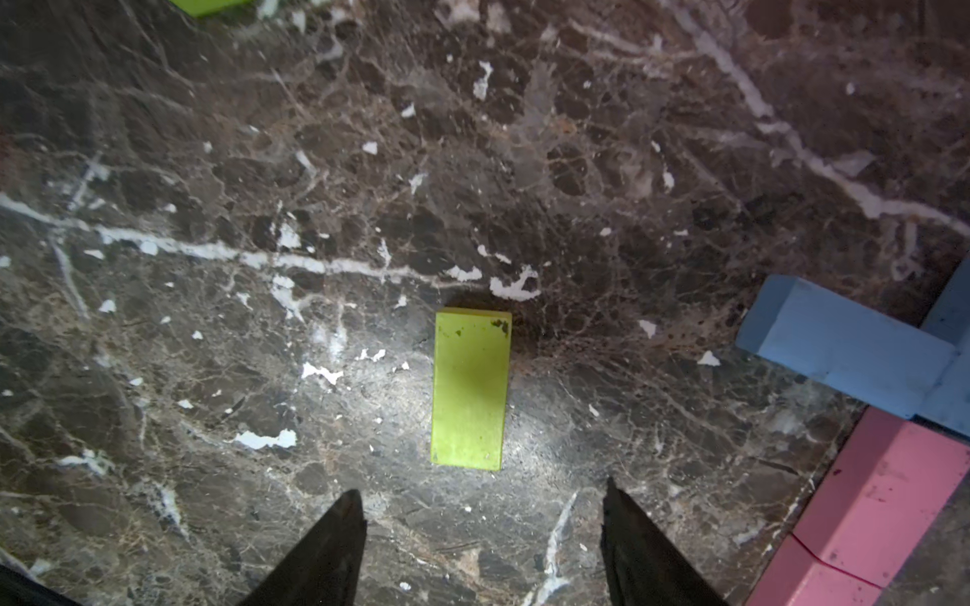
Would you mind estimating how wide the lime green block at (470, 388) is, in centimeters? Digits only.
2.9
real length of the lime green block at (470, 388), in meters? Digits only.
0.060
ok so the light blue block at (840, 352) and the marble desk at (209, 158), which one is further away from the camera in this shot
marble desk
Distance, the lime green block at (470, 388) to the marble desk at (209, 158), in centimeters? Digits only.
14.2
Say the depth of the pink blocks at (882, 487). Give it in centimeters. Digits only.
12.9
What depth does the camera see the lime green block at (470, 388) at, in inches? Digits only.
5.3
